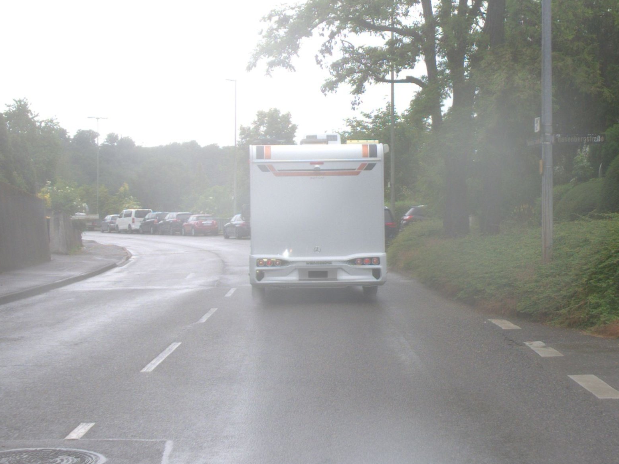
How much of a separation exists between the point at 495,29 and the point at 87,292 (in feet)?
39.9

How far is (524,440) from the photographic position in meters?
9.19

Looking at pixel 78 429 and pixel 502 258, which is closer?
pixel 78 429

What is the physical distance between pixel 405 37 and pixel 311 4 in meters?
5.79

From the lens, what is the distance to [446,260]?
87.3 feet

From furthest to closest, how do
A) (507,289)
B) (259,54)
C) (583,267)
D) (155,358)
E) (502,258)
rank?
(259,54)
(502,258)
(507,289)
(583,267)
(155,358)

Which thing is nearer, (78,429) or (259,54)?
(78,429)

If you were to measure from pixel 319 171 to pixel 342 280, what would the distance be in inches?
69.6

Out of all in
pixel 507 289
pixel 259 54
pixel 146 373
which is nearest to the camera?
pixel 146 373

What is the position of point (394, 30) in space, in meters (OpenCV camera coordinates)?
(1.98, -4.69, 31.99)

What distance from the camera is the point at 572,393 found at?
1163 centimetres

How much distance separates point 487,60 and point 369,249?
10564mm

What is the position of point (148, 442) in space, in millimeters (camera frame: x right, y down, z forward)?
(-1067, 1388, 9077)

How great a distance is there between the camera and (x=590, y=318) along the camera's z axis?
17.4 metres

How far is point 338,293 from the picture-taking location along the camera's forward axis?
2175cm

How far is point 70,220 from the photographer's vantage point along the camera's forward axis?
4715cm

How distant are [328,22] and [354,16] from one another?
1524mm

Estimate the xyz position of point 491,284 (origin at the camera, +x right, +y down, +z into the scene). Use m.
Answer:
(2.75, 0.79, 20.65)

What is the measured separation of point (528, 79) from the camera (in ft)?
84.6

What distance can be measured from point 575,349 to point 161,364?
15.0 feet

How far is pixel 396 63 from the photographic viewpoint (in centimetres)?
3853

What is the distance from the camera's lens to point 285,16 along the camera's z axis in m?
30.8

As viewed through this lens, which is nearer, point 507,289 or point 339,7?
point 507,289
